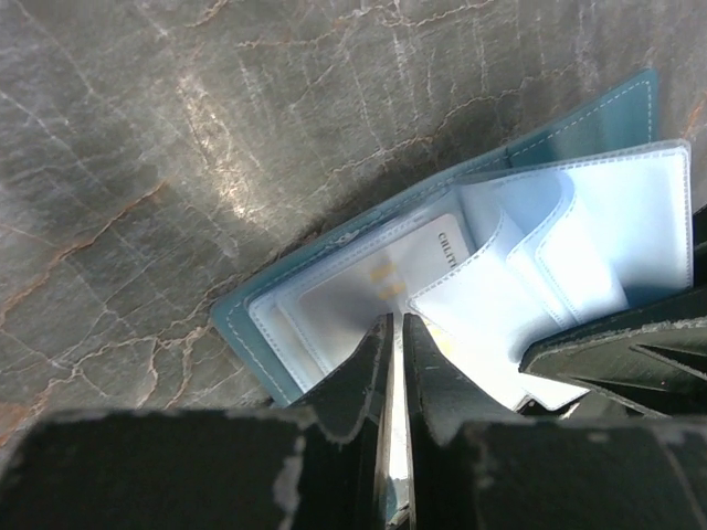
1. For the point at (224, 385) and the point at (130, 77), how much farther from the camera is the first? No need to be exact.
4 centimetres
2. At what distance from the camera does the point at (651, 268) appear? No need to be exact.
14 centimetres
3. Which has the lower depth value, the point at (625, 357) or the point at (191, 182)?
the point at (191, 182)
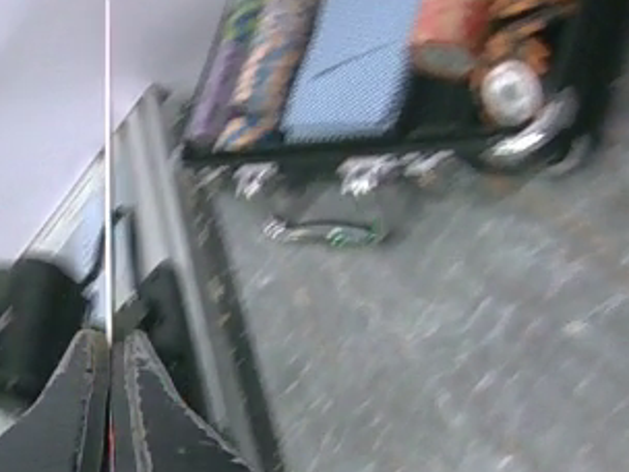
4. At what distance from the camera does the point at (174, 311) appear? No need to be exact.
58 centimetres
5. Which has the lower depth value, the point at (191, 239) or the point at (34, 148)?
the point at (191, 239)
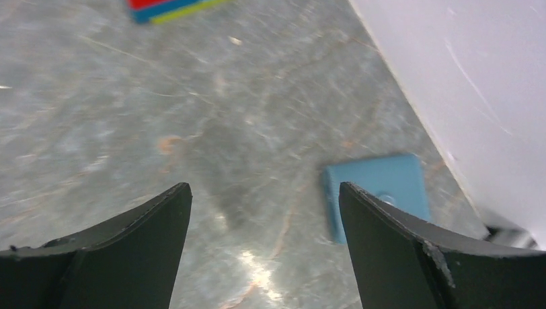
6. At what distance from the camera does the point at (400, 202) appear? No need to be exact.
29 centimetres
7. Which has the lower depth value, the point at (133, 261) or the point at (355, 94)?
the point at (133, 261)
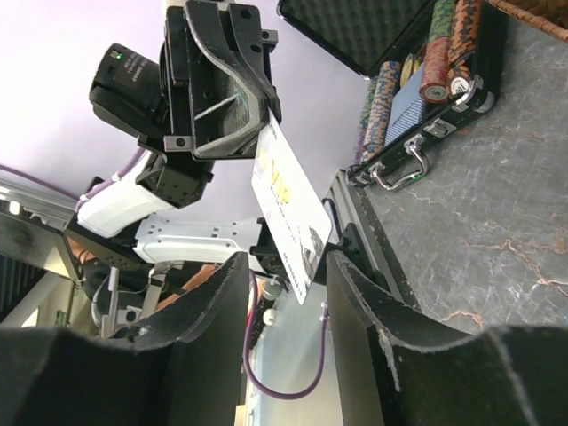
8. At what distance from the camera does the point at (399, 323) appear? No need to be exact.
8 centimetres
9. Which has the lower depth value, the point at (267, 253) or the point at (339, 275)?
the point at (339, 275)
